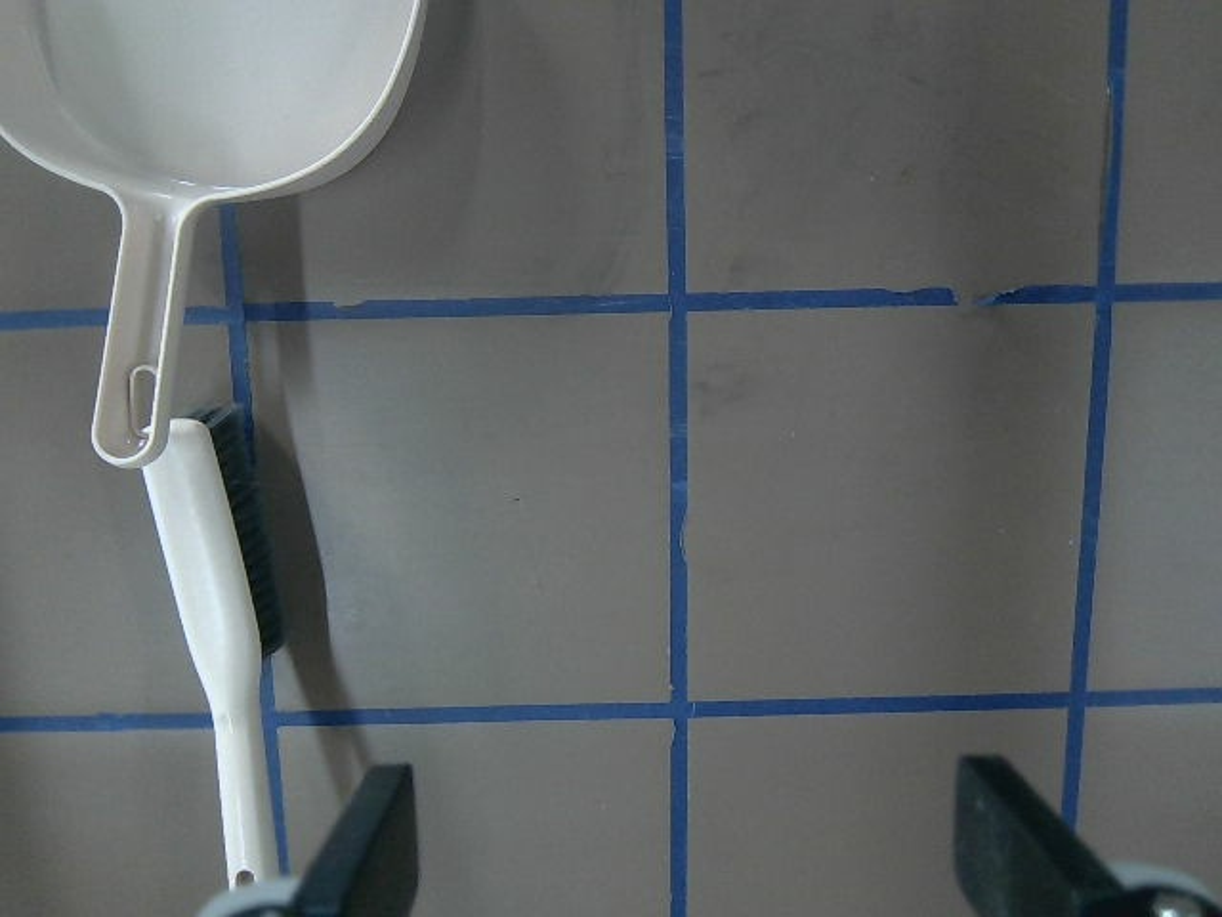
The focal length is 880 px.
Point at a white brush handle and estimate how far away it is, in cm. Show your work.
Location: (184, 482)
Edge pixels: (191, 655), (258, 641)
Apparent size = sqrt((258 - 191)**2 + (655 - 641)**2) = 68 px
Physical size ~ 3.4 cm
Depth = focal length * physical size / apparent size = 880 * 3.4 / 68 = 44.0 cm
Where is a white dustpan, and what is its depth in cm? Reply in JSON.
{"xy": [176, 106], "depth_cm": 46.8}
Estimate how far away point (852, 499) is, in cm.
50.6
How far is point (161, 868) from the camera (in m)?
0.540
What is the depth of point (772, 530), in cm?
50.8
